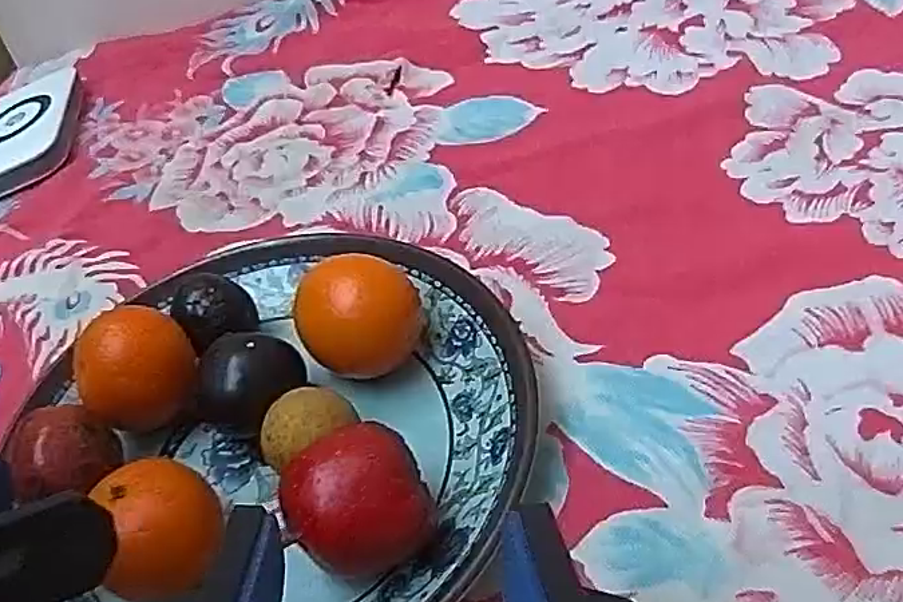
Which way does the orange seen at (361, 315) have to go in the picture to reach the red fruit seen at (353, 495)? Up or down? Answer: down
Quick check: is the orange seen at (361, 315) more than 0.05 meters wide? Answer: no
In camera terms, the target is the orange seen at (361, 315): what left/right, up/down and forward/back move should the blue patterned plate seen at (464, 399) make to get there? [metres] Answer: left 0.025 meters, then up 0.020 meters, then forward 0.001 meters
